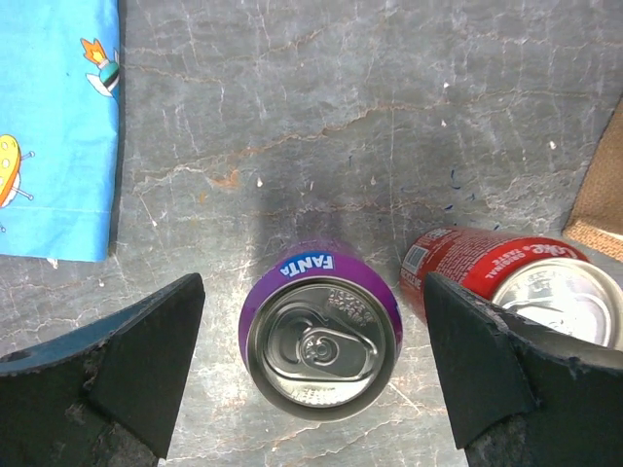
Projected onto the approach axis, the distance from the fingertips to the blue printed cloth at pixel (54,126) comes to 11.6 centimetres.
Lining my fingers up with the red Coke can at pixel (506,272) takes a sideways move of 7.1 centimetres to the right.
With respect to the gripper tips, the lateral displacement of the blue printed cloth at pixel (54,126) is 15.7 centimetres to the left.
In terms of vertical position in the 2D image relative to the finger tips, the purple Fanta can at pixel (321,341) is further down.
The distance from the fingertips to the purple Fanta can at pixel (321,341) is 2.4 centimetres.
